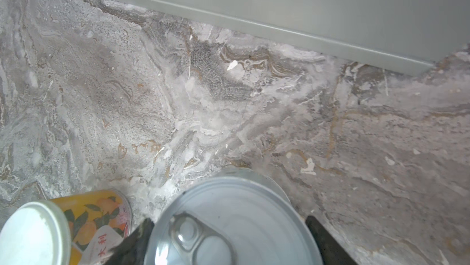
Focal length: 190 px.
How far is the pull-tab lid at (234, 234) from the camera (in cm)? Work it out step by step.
Physical size ≈ 6.7 cm
Endpoints: (151, 234), (310, 234)
Size in pixels = 310 − 151 = 159 px
Distance from the camera = focal length × physical size ÷ size in pixels = 190 × 6.7 ÷ 159 = 8.0 cm
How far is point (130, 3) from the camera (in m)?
0.253
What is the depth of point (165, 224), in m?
0.086
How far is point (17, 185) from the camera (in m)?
0.257
